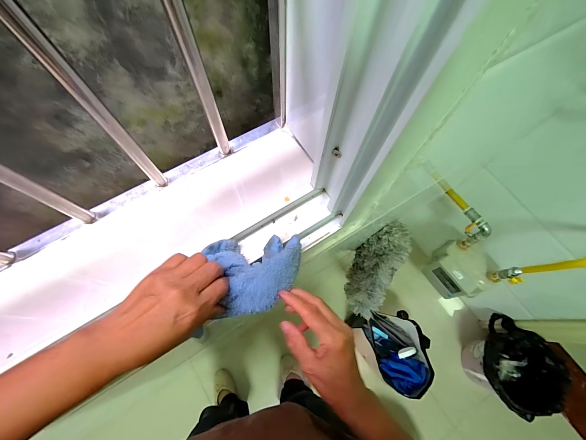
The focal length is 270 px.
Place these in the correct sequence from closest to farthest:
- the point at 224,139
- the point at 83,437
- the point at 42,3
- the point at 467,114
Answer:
1. the point at 224,139
2. the point at 42,3
3. the point at 467,114
4. the point at 83,437

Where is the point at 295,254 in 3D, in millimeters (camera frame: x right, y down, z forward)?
(3, 41, 320)

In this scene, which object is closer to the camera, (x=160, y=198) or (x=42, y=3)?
(x=160, y=198)

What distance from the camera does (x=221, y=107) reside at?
103.8 centimetres

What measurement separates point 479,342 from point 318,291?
69.5cm

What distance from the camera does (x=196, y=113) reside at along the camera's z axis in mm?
1003

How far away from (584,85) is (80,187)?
1.475 m

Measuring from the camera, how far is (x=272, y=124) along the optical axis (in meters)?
0.457

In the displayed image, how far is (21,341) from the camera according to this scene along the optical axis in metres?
0.342

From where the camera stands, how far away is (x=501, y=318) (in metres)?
1.068

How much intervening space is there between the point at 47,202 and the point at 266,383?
1040mm

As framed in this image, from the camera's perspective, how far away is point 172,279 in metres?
0.264

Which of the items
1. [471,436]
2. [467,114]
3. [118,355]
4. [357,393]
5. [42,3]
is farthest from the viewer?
[471,436]

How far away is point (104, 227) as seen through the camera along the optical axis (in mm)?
384

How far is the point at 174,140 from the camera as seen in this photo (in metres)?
1.059

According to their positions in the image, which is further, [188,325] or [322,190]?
[322,190]

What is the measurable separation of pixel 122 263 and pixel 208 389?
3.176ft

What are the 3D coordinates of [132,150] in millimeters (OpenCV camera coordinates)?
(-195, -84, 326)

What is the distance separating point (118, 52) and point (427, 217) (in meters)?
1.282

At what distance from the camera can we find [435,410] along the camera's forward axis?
1.008m

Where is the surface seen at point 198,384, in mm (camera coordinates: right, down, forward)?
(-388, 673, 1098)

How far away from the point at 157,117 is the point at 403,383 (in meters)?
1.277
